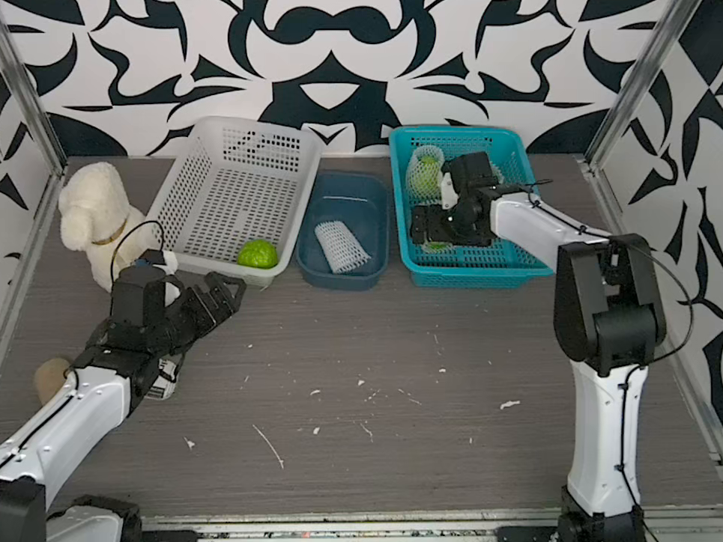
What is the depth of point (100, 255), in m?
0.955
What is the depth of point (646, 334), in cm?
59.1
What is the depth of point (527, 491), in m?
0.823
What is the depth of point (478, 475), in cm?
83.1
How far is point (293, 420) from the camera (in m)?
0.883
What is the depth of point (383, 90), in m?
1.141
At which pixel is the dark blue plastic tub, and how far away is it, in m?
(362, 201), 1.153 m
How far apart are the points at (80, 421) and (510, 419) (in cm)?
64.9
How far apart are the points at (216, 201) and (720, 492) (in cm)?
94.6
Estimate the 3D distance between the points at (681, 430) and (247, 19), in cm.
99.2
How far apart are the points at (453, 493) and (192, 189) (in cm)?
70.1
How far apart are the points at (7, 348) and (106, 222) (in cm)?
31.1
